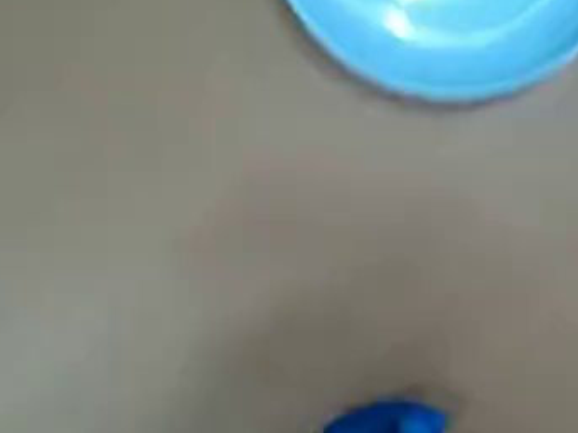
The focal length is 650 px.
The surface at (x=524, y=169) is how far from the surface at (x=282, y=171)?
The distance from the surface at (x=282, y=171) to the surface at (x=524, y=169) is 5.4 inches.
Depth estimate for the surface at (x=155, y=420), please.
Seen from the camera, the surface at (x=155, y=420) lies at a depth of 16.1 inches.
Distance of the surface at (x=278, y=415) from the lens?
Looking through the camera, the surface at (x=278, y=415) is about 15.7 inches away.
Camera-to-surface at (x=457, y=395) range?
The distance between the lens and the surface at (x=457, y=395) is 15.1 inches.
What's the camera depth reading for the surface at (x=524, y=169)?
The surface at (x=524, y=169) is at a depth of 14.3 inches.
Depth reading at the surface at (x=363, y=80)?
Relative to the camera, the surface at (x=363, y=80) sits at a depth of 14.5 inches.
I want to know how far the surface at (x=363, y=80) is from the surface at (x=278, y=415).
The segment joining the surface at (x=363, y=80) and the surface at (x=278, y=415) has a length of 8.1 inches.
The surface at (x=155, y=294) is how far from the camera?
Seen from the camera, the surface at (x=155, y=294) lies at a depth of 15.7 inches.
